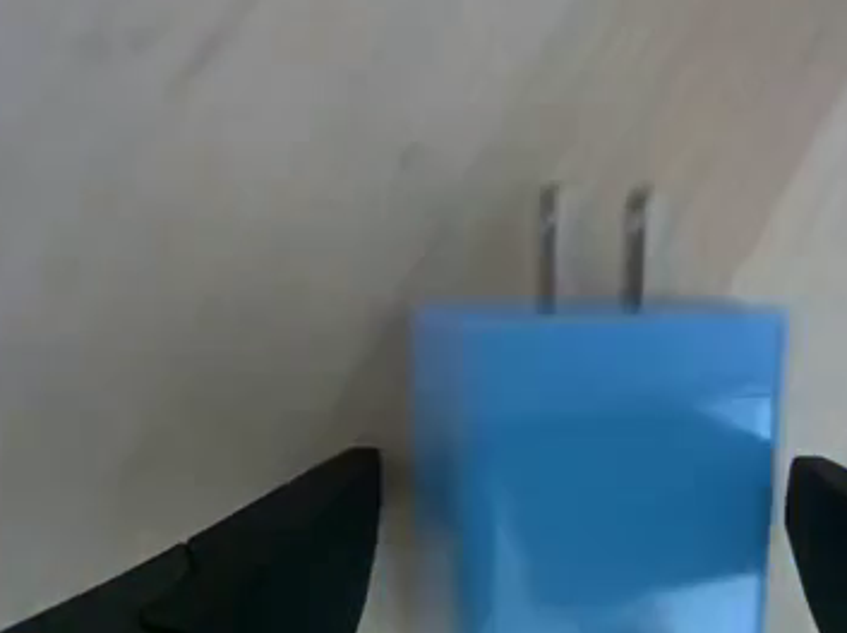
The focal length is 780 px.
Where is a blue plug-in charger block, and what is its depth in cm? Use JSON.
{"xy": [593, 411], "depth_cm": 9.5}
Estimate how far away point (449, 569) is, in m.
0.10
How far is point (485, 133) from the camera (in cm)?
10.6
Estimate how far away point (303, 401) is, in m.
0.10
